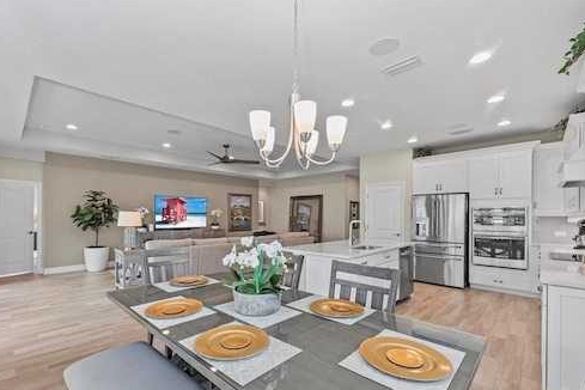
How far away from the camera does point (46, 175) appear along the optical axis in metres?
5.77

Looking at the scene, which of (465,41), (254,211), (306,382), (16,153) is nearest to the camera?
(306,382)

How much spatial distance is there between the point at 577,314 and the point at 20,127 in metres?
6.45

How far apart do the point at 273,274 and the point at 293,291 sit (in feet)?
1.69

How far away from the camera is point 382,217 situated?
6121 millimetres

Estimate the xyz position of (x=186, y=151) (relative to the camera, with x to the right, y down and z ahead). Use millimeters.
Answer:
(-2445, -963, 6627)

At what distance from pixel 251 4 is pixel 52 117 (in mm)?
4175

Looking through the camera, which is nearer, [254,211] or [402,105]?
[402,105]

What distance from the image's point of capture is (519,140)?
5.31 metres

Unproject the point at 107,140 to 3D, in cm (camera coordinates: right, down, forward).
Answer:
(-365, -104, 562)

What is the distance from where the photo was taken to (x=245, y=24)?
2.09 m

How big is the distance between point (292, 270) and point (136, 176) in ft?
20.7

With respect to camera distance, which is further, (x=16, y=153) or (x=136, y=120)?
(x=16, y=153)

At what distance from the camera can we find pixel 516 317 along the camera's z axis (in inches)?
144

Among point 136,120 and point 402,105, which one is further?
point 136,120

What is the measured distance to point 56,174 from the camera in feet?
19.4

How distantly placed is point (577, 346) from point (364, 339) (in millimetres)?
1609

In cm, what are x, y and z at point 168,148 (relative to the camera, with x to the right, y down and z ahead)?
(-278, -99, 643)

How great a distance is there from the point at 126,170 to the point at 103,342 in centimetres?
523

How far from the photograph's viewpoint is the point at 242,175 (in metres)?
9.00

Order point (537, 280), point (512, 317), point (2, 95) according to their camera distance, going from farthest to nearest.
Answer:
point (537, 280)
point (512, 317)
point (2, 95)

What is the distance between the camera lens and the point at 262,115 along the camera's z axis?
2.03 metres

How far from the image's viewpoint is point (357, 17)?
2.06 meters
